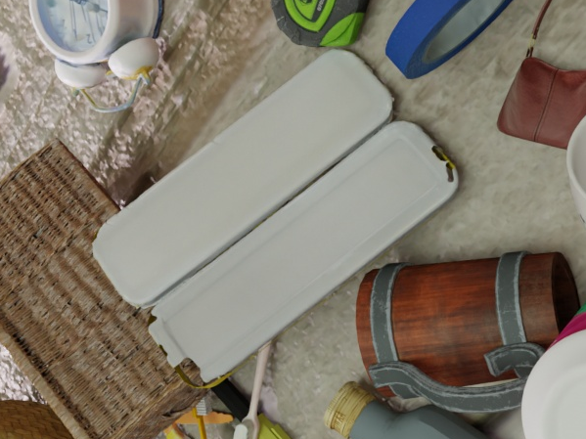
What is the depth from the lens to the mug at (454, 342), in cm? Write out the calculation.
Edge pixels: (356, 306), (579, 306)
True size across the view ≈ 12.6 cm
Size in pixels = 579 − 356 = 223 px
Focal length ≈ 900 px
Distance from the camera = focal length × true size ÷ size in pixels = 900 × 12.6 ÷ 223 = 50.9 cm
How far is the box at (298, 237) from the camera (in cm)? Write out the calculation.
Edge pixels: (151, 338), (420, 126)
True size across the view ≈ 21.0 cm
Size in pixels = √((420 − 151)² + (338 − 126)²) = 342 px
Distance from the camera = focal length × true size ÷ size in pixels = 900 × 21.0 ÷ 342 = 55.3 cm
